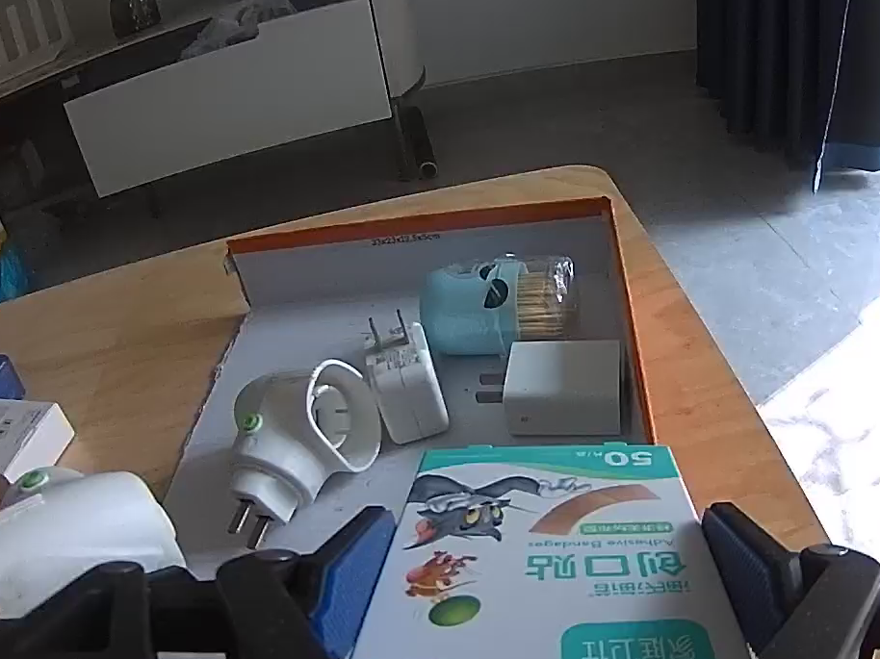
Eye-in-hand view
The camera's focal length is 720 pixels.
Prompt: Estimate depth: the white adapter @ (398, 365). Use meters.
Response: 0.292 m.

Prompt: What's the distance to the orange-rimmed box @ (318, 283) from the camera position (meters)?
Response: 0.401 m.

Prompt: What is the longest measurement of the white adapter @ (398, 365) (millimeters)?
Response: 47 mm.

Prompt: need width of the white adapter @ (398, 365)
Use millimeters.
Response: 27 mm.

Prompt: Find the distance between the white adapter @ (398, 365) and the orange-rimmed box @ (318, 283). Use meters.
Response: 0.137 m.

